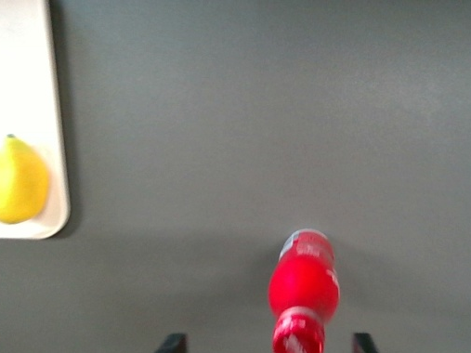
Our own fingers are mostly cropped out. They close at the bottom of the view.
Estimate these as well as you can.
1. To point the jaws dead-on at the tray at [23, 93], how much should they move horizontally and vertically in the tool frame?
25.2 centimetres left / 15.6 centimetres up
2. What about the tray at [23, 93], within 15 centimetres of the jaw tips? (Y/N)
N
